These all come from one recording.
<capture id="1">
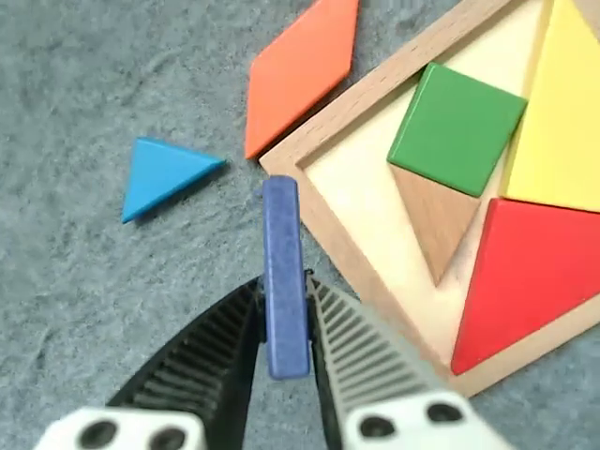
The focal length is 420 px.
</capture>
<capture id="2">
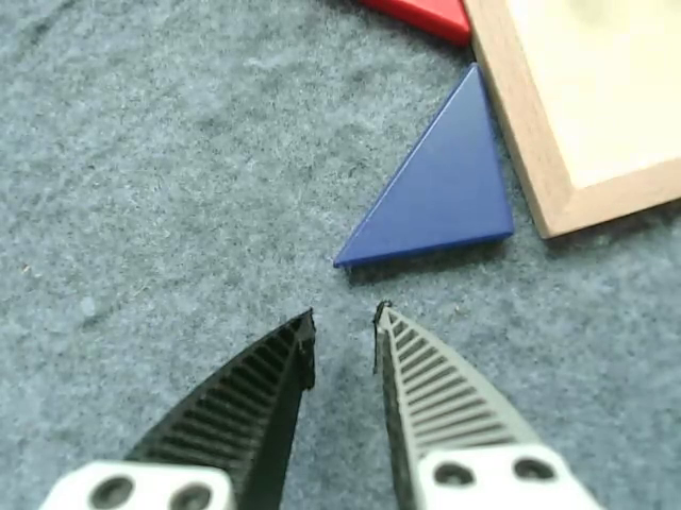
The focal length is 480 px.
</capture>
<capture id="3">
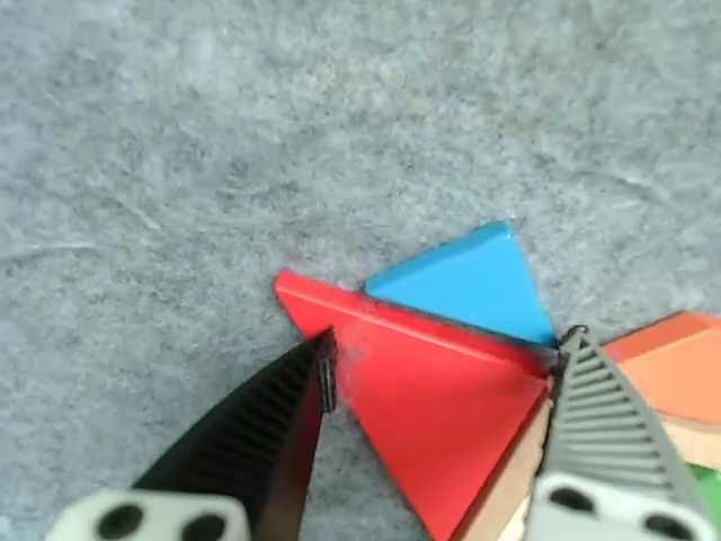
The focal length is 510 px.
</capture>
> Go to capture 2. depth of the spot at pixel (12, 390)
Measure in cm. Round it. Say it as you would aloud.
Fifteen centimetres
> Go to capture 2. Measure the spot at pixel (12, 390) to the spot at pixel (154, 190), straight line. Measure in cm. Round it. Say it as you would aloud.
Eight centimetres
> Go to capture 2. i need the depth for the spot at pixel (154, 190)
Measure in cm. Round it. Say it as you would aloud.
Fifteen centimetres
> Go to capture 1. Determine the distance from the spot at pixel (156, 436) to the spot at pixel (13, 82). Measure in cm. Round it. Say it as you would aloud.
Sixteen centimetres
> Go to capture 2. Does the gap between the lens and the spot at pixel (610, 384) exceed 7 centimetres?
Yep
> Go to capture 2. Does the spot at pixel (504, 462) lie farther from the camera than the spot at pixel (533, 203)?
Nope
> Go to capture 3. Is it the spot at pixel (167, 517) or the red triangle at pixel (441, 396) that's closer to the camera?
The spot at pixel (167, 517)
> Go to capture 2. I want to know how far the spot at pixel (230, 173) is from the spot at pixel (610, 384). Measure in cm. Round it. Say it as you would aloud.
Twelve centimetres
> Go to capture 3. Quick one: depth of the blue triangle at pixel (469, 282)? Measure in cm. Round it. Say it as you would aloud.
Eleven centimetres
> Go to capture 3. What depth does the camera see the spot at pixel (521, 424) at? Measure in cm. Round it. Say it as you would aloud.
Thirteen centimetres
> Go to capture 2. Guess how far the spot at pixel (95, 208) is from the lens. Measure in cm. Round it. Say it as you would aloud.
Fifteen centimetres
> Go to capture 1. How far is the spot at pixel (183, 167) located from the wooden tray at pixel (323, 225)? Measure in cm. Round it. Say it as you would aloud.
Six centimetres
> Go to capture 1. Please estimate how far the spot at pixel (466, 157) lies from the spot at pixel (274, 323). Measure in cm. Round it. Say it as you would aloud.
Nine centimetres
